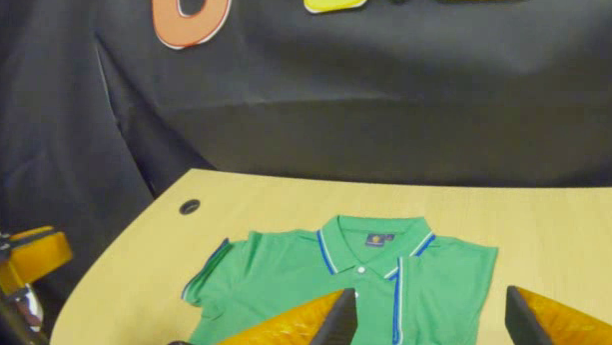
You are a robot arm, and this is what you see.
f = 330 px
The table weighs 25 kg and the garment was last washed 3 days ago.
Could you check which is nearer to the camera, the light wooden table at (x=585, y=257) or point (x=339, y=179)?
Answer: light wooden table at (x=585, y=257)
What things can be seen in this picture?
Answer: A green polo shirt, a pale wooden table, dark hanging fabric with colourful shapes on it, yellow-orange gripper fingers and part of another yellow-orange device at the left.
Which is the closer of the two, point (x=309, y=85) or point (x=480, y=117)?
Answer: point (x=480, y=117)
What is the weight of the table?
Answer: 25 kg
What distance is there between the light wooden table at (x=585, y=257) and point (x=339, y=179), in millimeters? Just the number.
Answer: 471
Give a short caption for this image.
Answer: Robot gripper over a polo shirt on a table
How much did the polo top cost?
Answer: The photo can't show what it cost, so I can't tell.
